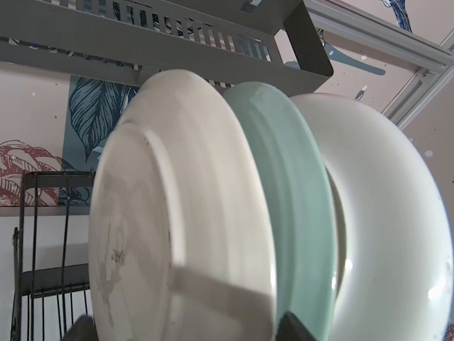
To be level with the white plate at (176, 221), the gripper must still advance 1.9 centimeters.
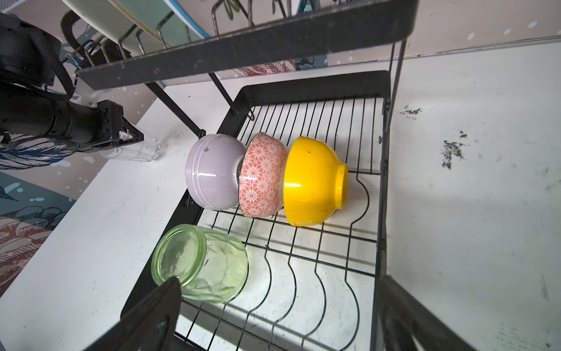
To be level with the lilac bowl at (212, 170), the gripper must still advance 17.5 centimeters.
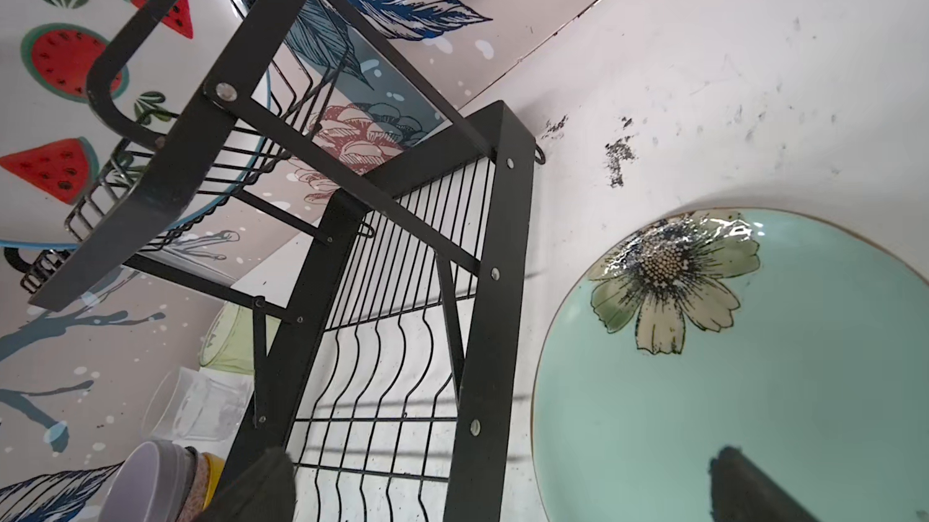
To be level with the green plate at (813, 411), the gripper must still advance 7.5 centimeters.
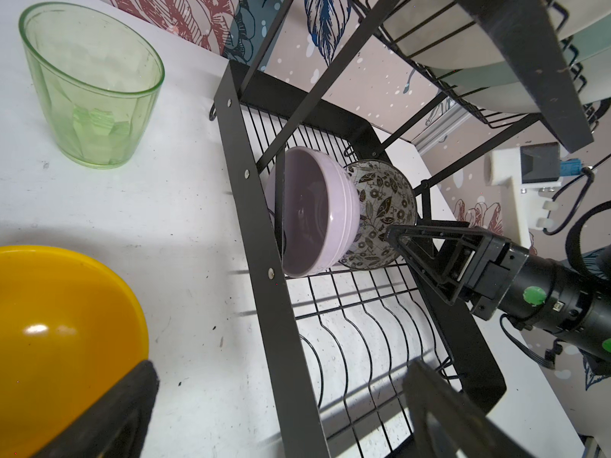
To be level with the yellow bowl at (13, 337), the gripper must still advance 4.7 centimeters.
